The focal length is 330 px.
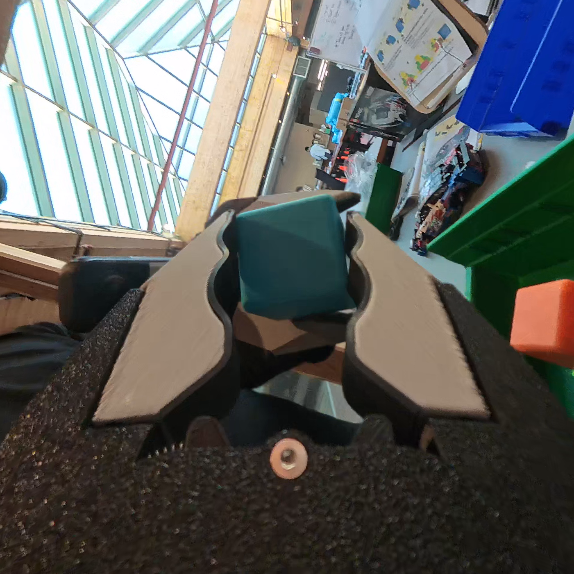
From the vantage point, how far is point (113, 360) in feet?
0.244

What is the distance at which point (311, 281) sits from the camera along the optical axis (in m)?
0.125

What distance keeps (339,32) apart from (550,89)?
12.701ft

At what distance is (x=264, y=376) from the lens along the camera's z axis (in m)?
0.444

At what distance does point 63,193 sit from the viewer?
4799 millimetres

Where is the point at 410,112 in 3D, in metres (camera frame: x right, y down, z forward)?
(0.439, -0.626, 1.094)

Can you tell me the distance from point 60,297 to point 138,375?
16.0cm

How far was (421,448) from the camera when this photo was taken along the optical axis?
2.66 inches

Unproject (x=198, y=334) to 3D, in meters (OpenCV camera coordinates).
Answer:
(-0.021, 0.010, 0.080)

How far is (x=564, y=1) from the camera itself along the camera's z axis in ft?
1.169

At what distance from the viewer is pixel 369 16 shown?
0.804 metres

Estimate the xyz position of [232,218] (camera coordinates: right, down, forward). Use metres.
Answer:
(-0.021, -0.027, 0.125)

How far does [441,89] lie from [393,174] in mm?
476

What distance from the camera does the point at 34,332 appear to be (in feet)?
1.265

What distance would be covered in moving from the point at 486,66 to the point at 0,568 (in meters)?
0.783

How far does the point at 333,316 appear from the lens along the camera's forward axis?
0.484 feet
